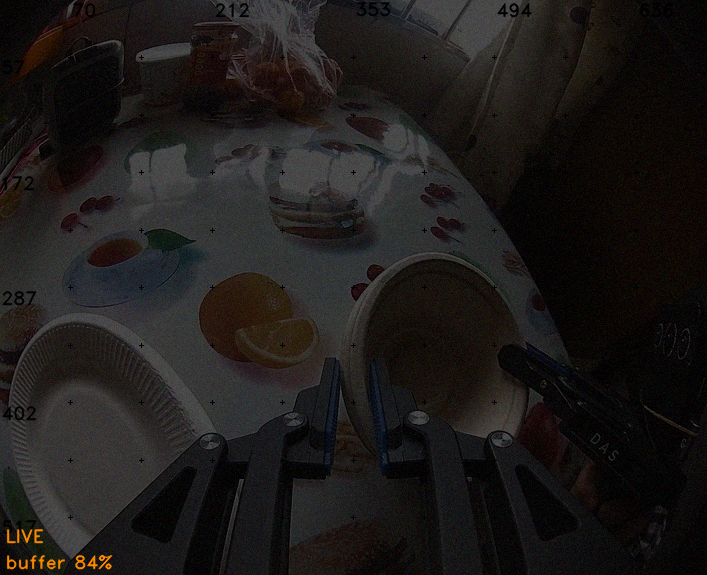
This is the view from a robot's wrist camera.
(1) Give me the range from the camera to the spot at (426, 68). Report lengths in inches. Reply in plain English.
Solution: Close to 19.9 inches.
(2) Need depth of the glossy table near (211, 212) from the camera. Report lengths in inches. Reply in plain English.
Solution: Looks like 7.8 inches.
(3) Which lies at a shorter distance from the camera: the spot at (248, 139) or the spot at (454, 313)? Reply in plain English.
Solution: The spot at (454, 313), it seems.
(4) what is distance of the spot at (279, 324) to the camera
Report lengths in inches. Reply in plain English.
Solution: 6.9 inches from the camera.
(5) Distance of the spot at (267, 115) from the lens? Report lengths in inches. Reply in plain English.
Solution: Approximately 12.1 inches.
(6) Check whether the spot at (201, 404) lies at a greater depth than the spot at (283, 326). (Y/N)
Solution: N
